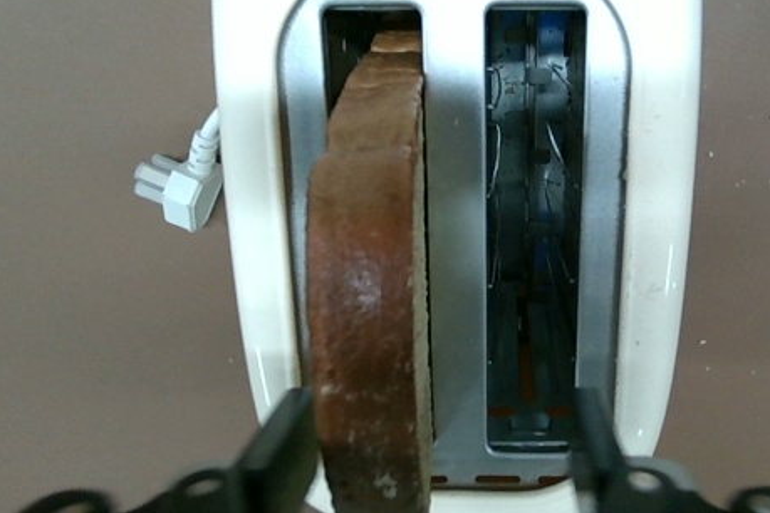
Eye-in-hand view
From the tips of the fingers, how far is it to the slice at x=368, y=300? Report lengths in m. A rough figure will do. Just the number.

0.06

